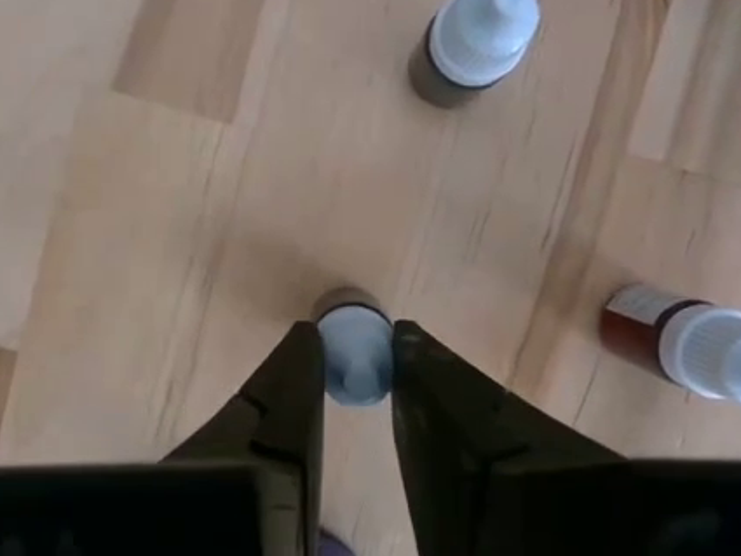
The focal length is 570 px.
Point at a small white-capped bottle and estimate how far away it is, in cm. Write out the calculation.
Position in the image: (473, 47)
Opposite edges: (446, 2), (501, 76)
Span in pixels = sqrt((501 - 446)**2 + (76 - 2)**2) = 92 px
Actual span ~ 1.7 cm
Distance = focal length * actual span / span in pixels = 570 * 1.7 / 92 = 10.5 cm
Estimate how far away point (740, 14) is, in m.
0.133
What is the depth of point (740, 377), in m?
0.100
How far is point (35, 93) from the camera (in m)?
0.137
